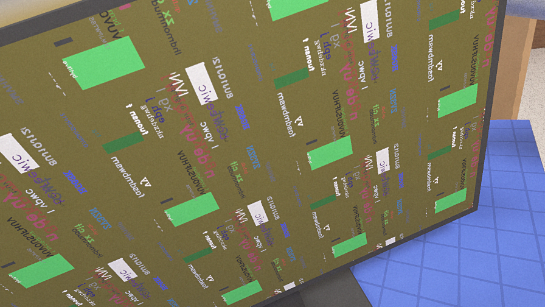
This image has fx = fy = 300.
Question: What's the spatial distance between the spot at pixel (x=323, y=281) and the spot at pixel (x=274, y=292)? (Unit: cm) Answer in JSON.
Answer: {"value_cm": 11.3}

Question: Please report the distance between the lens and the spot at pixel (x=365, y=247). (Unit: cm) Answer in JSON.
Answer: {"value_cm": 36.1}

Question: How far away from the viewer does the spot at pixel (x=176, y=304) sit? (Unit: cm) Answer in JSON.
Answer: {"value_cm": 32.0}

